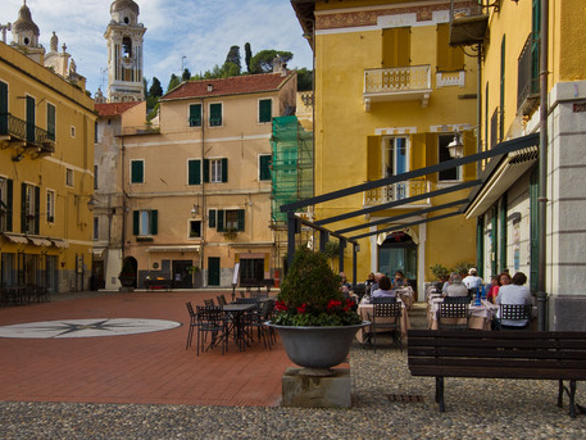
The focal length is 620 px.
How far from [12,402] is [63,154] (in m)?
26.2

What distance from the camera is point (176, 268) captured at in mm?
36207

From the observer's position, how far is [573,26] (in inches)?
327

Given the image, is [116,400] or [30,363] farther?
[30,363]

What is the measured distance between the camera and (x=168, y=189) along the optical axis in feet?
119

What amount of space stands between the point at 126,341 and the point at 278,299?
6001mm

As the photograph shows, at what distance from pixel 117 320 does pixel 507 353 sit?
39.5 ft

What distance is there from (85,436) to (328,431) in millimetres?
2027

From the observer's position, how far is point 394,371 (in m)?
7.93

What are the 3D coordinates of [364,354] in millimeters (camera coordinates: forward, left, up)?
(9451, -1080, -2041)

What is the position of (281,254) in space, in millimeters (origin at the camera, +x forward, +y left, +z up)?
(34333, 671, -1916)

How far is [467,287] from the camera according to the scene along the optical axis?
41.0 feet

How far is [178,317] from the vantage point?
1678 centimetres

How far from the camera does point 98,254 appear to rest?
3658 cm

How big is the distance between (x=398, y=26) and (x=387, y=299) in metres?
13.0

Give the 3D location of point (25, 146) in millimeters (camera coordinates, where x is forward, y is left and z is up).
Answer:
(25645, 11313, 3082)

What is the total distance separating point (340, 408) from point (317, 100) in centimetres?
1649

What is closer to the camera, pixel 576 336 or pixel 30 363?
pixel 576 336

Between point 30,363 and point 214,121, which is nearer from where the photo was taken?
point 30,363

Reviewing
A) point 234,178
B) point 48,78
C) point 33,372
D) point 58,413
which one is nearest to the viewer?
point 58,413

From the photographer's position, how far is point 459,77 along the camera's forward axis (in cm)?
2026

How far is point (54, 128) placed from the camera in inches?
1164

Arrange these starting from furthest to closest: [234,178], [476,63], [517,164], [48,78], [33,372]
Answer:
1. [234,178]
2. [48,78]
3. [476,63]
4. [517,164]
5. [33,372]
